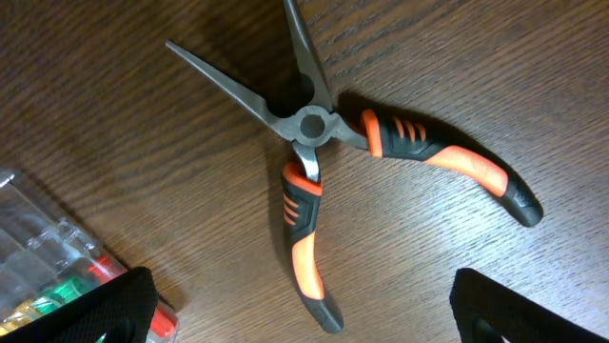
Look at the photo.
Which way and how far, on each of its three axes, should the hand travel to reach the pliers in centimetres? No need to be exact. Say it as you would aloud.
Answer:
Four centimetres to the right, three centimetres up, four centimetres forward.
